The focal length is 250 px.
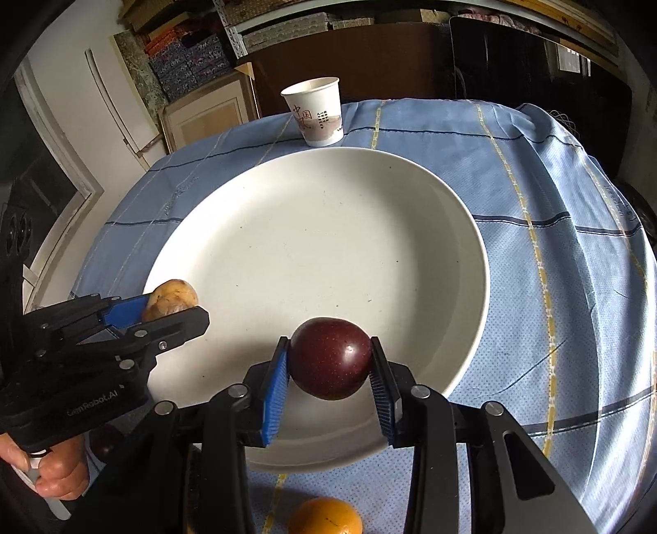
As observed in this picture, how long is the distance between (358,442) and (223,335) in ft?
0.401

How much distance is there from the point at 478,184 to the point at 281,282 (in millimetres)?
205

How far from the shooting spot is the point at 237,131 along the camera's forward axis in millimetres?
403

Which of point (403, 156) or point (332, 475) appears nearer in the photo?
point (332, 475)

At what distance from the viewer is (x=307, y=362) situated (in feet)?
0.332

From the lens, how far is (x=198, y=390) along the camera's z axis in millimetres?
142

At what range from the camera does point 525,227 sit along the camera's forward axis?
0.166m

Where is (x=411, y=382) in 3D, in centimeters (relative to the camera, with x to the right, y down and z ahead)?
(2.9, 3.7, 8.2)

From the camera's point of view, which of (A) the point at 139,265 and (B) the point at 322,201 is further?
(A) the point at 139,265

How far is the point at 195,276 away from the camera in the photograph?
8.06 inches

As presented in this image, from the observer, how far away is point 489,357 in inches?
5.01

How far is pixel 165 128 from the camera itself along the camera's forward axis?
1032 mm

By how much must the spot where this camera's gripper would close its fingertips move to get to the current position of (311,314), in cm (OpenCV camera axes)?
(-1.3, -1.4, 3.6)

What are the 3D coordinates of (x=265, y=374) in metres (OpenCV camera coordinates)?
(-0.024, 0.035, 0.088)

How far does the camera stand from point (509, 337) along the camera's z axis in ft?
0.423

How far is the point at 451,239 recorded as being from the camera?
149 millimetres

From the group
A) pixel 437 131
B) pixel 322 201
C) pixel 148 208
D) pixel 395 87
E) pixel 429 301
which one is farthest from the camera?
pixel 395 87

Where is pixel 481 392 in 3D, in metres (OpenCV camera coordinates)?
(0.088, 0.066, 0.118)

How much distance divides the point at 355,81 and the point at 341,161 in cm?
94.7

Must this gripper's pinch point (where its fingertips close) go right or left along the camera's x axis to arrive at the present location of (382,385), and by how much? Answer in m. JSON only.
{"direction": "right", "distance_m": 0.018}

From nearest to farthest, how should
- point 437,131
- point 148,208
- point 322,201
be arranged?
point 322,201 < point 437,131 < point 148,208

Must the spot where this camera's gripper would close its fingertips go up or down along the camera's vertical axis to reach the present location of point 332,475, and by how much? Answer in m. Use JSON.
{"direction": "down", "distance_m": 0.074}

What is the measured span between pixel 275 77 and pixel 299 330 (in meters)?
1.209

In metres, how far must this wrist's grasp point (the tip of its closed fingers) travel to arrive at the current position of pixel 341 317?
0.034

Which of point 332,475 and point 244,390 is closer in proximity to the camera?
point 244,390

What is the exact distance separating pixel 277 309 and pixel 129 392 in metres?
0.117

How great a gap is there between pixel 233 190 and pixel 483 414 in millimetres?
257
